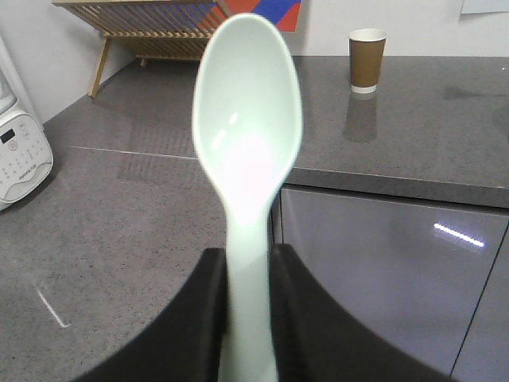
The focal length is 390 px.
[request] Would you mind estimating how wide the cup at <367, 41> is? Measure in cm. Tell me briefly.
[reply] The estimated width of the cup at <367, 41> is 7 cm.
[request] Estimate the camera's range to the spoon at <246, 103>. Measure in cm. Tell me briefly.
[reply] The camera sees the spoon at <246, 103> at a depth of 18 cm.
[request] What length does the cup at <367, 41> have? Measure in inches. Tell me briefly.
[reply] The maximum extent of the cup at <367, 41> is roughly 6 in.
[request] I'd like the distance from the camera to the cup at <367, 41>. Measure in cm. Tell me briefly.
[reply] Relative to the camera, the cup at <367, 41> sits at a depth of 86 cm.
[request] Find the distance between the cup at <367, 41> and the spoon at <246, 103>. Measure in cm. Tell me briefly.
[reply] Measured in 3D, the distance from the cup at <367, 41> to the spoon at <246, 103> is 78 cm.
